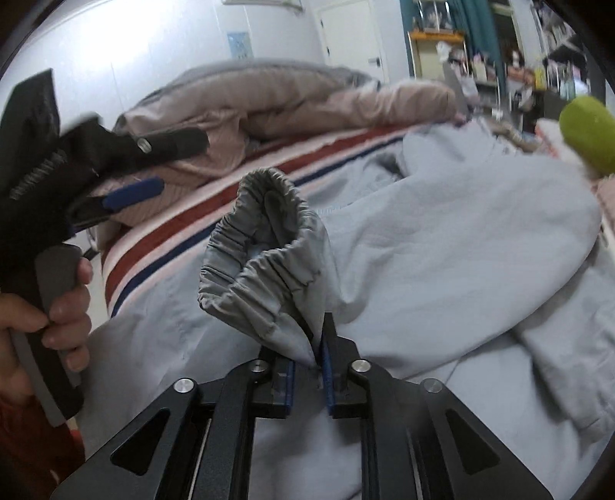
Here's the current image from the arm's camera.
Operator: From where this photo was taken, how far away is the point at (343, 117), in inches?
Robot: ~23.4 inches.
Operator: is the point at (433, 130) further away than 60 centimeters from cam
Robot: Nope.
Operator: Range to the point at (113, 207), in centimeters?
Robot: ~14.5 centimeters.
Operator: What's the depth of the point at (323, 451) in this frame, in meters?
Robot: ~0.076 meters.
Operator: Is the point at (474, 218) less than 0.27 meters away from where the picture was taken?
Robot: Yep.
